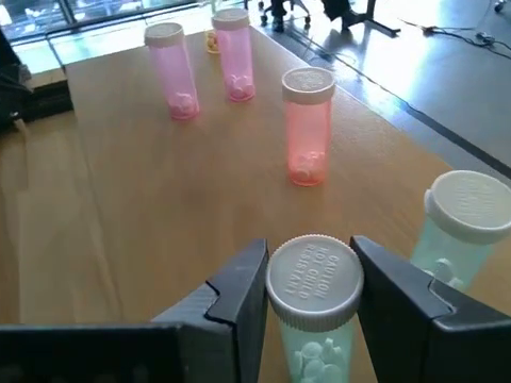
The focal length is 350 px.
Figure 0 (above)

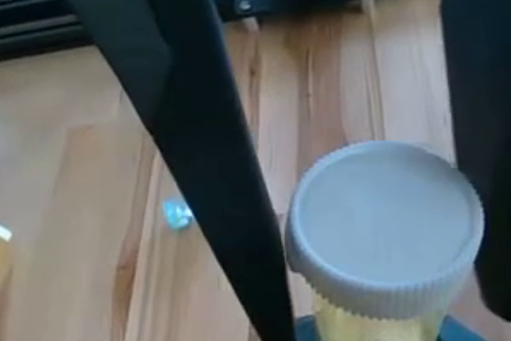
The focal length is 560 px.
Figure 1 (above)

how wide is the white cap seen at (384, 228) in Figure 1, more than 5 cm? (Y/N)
N

